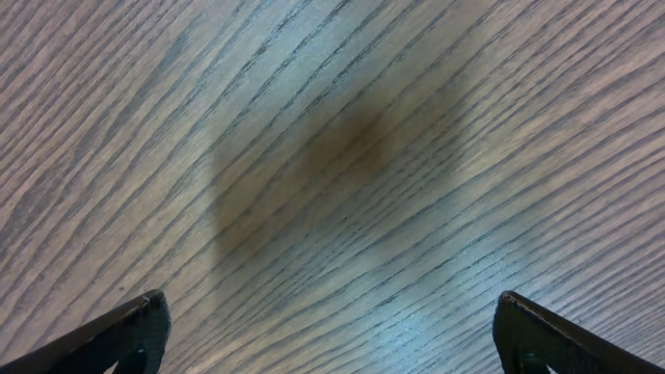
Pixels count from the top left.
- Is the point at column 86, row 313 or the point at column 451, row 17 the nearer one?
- the point at column 451, row 17
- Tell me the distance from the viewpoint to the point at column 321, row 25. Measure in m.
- approx. 0.133 meters
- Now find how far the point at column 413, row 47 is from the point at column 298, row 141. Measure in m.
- approx. 0.060 meters
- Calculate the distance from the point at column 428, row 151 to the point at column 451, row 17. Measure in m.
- approx. 0.053 meters
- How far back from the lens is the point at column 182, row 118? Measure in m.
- approx. 0.145 meters
